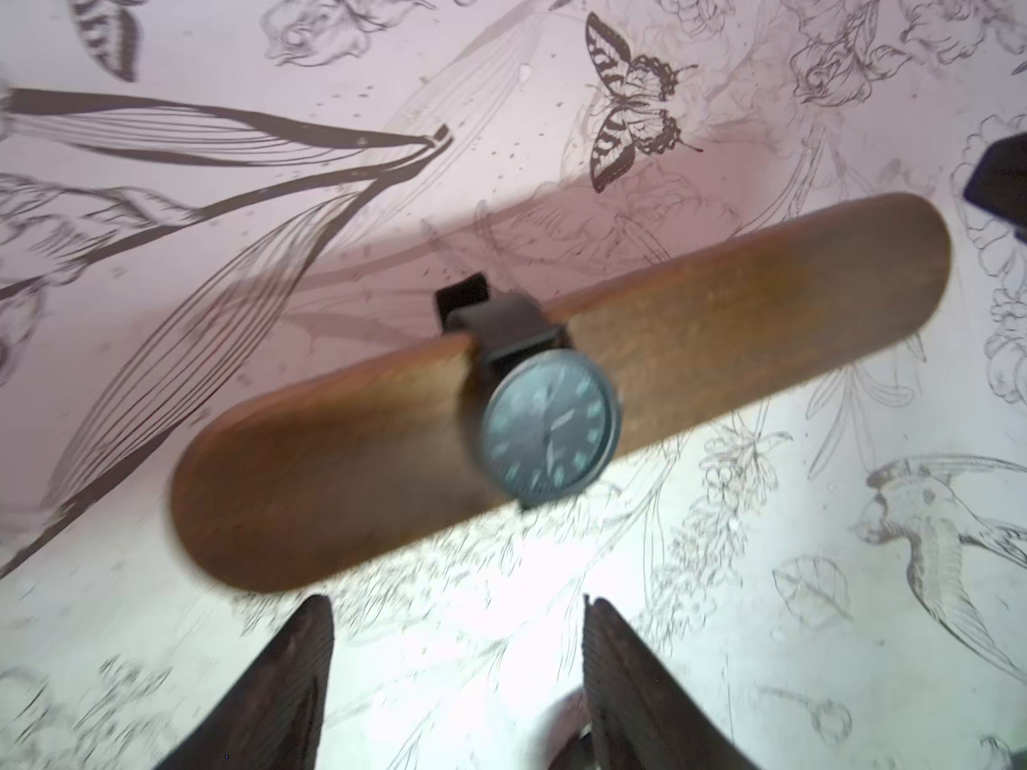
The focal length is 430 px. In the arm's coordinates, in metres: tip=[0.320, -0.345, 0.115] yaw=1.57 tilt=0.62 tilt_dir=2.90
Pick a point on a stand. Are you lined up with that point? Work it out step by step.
Stand: pixel (330, 480)
Spot straight below the gripper: (423, 526)
Gap right in the picture ≈ -0.031 m
Gap up in the picture ≈ 0.027 m
Picture right, in the arm's axes = (cos(yaw), sin(yaw)) = (cos(1.57), sin(1.57)) = (0.001, 1.000)
Picture up, in the arm's axes = (-sin(yaw), cos(yaw)) = (-1.000, 0.001)
Move = gap right × picture right + gap up × picture up = -0.031 × (0.001, 1.000) + 0.027 × (-1.000, 0.001) = (-0.027, -0.031) m
Target = tip + move = (0.320, -0.345) + (-0.027, -0.031) = (0.293, -0.376) m
Length of the move = √((-0.027)² + (-0.031)²) = 0.041 m
Lined up (within 0.02 m)? 0.041 ≥ 0.02, so no
